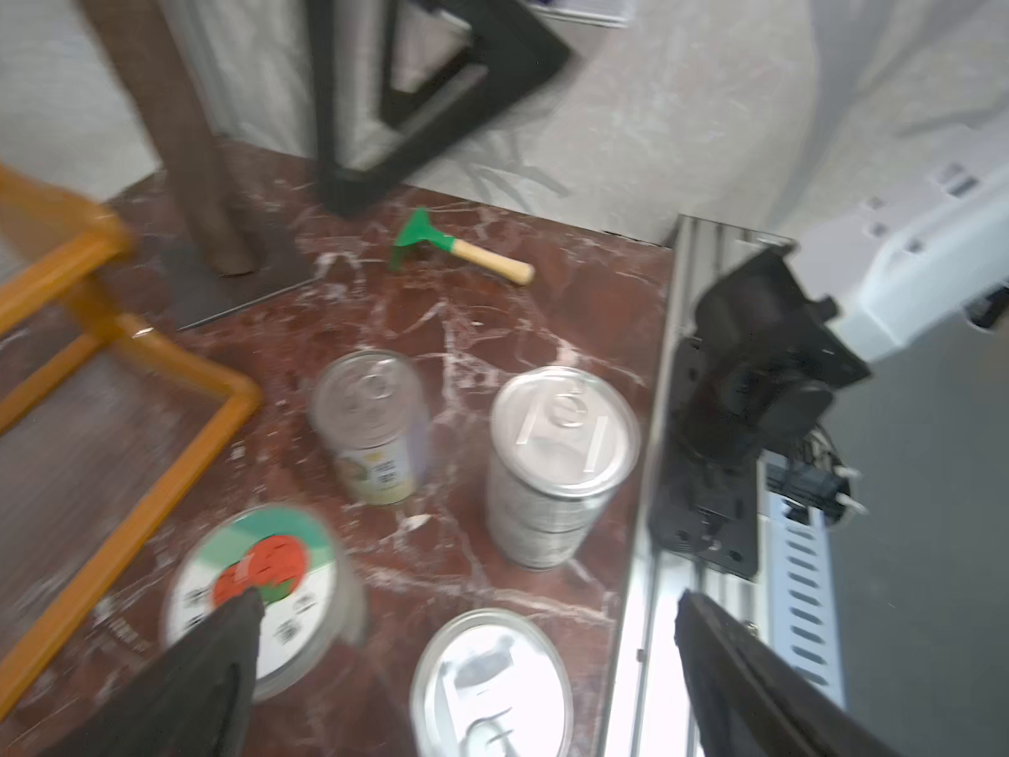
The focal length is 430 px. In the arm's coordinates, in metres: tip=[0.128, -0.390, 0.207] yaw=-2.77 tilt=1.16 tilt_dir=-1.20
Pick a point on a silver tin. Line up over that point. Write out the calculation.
Silver tin: at (489, 703)
Going straight down, the gripper lands at: (464, 690)
Error right in the picture ≈ 0.013 m
Error up in the picture ≈ -0.005 m
Picture right, in the arm's axes = (cos(yaw), sin(yaw)) = (cos(-2.77), sin(-2.77)) = (-0.932, -0.363)
Picture up, in the arm's axes = (-sin(yaw), cos(yaw)) = (0.363, -0.932)
Move = error right · picture right + error up · picture up = 0.013 · (-0.932, -0.363) + (-0.005) · (0.363, -0.932) = (-0.014, 0.000) m
New position = tip + move = (0.128, -0.390) + (-0.014, 0.000) = (0.114, -0.390) m
Length of the move = √((-0.014)² + 0.000²) = 0.014 m
Already lined up (within 0.02 m)? 0.014 < 0.02, so yes
